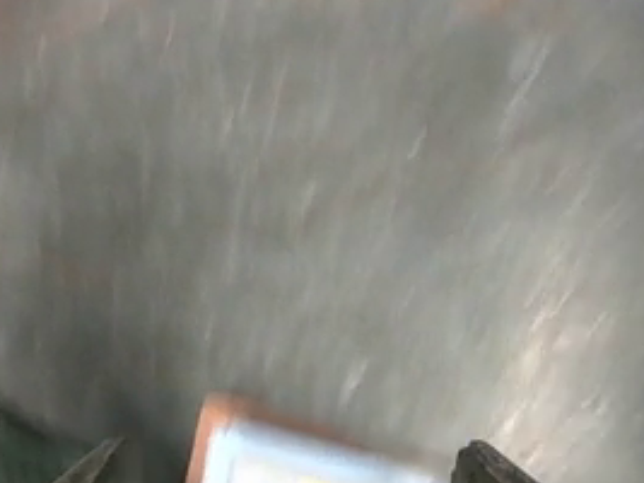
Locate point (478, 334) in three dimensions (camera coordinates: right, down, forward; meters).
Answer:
(0.044, 0.027, 0.267)

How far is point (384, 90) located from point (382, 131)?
0.012 meters

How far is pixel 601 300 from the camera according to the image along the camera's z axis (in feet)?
0.823

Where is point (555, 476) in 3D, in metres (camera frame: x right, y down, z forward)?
(0.064, 0.064, 0.252)

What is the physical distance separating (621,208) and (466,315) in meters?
0.051

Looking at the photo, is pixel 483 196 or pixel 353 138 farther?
pixel 353 138

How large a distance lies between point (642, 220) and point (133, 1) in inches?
7.62

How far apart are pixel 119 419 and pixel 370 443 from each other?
0.101 metres

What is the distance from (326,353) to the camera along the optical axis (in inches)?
11.48

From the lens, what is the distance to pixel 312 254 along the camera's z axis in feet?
0.976

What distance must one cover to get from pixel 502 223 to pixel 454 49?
52 mm

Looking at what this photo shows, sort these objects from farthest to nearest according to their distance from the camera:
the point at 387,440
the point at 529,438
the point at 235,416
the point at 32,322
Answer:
the point at 32,322 → the point at 235,416 → the point at 387,440 → the point at 529,438

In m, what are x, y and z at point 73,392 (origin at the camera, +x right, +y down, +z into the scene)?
(-0.092, 0.056, 0.345)

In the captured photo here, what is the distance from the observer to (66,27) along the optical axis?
14.12 inches

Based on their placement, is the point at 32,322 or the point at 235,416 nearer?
the point at 235,416

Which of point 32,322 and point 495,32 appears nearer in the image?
point 495,32

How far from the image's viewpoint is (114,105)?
0.344 metres

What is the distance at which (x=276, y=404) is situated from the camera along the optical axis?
300mm

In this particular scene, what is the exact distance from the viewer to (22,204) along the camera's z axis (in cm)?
36.5

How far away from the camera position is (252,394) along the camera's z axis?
30.5 cm

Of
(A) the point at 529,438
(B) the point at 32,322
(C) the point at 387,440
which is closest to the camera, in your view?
(A) the point at 529,438

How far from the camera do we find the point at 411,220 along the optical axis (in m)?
0.281

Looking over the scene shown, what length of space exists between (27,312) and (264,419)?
11.4cm
